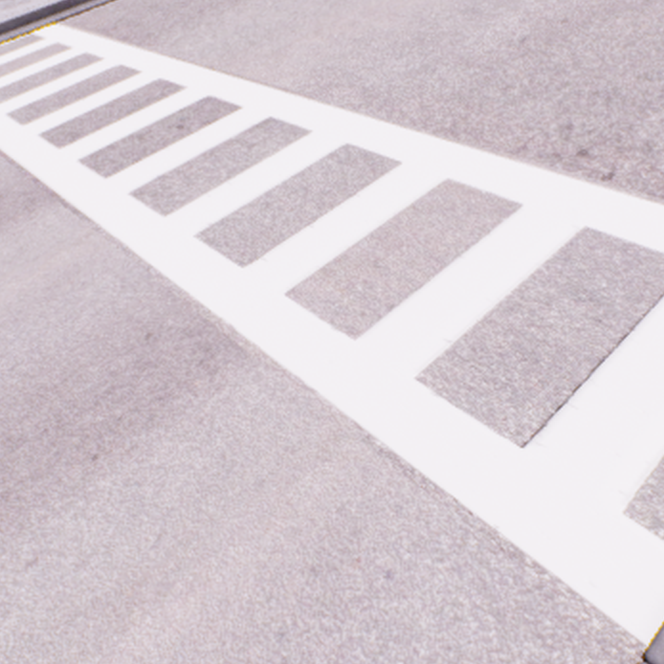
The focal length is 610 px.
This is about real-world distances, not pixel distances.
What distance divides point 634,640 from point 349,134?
5281mm

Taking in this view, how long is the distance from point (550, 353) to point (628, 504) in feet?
3.47

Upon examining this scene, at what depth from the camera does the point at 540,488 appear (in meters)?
3.06

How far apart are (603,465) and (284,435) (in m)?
1.81

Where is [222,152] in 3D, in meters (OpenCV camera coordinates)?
(-1.16, -1.98, 6.79)

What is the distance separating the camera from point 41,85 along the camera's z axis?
10.1 meters

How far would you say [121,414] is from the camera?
13.9 feet

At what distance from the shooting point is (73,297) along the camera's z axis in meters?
5.39

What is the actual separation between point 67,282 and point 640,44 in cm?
638

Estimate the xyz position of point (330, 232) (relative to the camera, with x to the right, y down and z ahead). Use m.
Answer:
(0.01, -0.85, 5.18)

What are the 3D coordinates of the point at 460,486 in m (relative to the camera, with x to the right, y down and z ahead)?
(0.68, 0.81, 3.19)

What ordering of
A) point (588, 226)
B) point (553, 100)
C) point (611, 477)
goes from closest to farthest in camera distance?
point (611, 477) < point (588, 226) < point (553, 100)

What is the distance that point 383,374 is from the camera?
3887mm

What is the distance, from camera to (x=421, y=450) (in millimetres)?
3408

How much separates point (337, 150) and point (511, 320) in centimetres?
311

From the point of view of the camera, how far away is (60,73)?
10.3 meters

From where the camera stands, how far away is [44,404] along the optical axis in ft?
14.7

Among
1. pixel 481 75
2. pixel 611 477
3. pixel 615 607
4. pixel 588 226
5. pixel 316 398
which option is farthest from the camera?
pixel 481 75

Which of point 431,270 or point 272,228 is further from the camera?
point 272,228

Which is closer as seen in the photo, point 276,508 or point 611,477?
point 611,477

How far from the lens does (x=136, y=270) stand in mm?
5457

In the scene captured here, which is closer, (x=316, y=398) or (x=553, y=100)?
(x=316, y=398)

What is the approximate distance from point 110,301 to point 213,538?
2.57m
